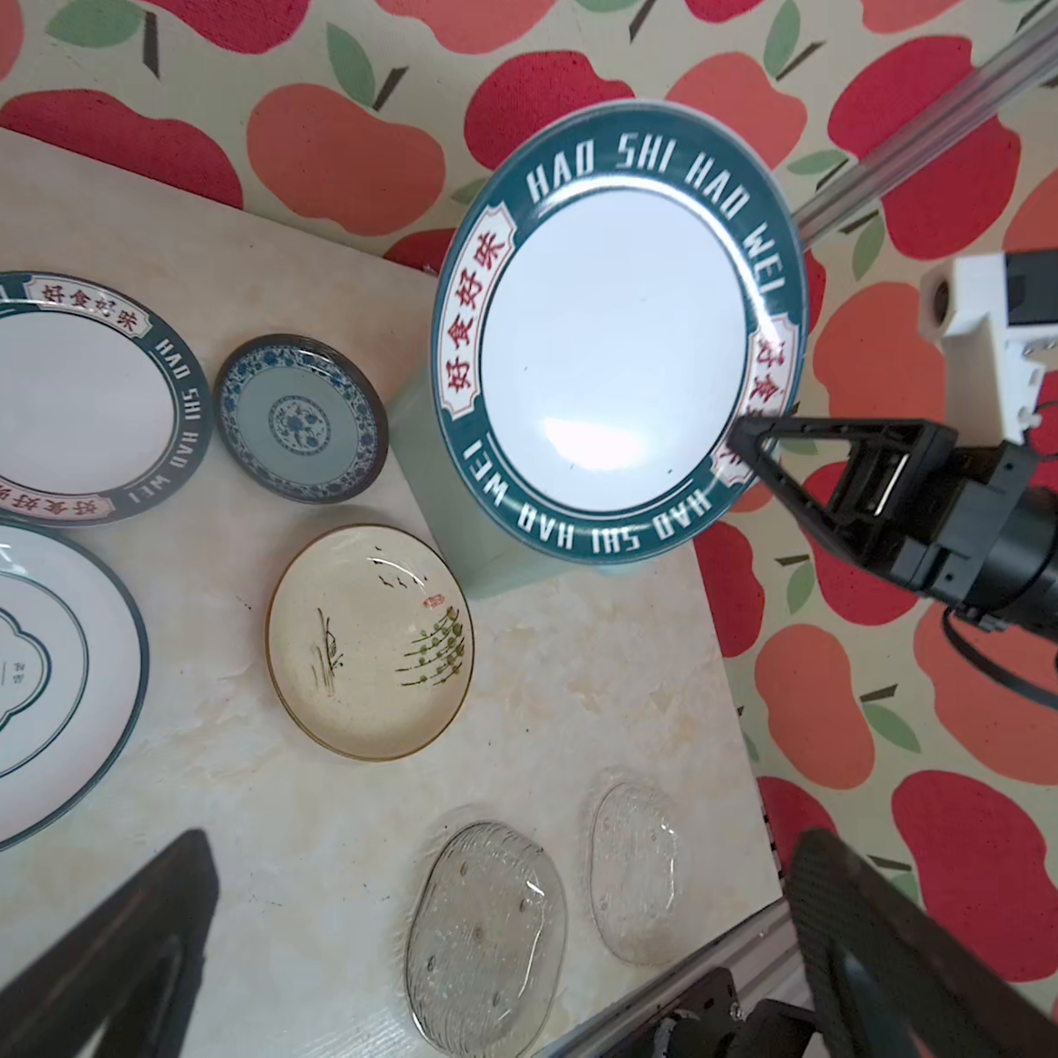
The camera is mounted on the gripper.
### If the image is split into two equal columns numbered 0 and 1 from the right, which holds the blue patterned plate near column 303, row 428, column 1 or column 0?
column 1

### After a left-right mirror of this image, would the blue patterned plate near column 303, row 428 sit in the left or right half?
right

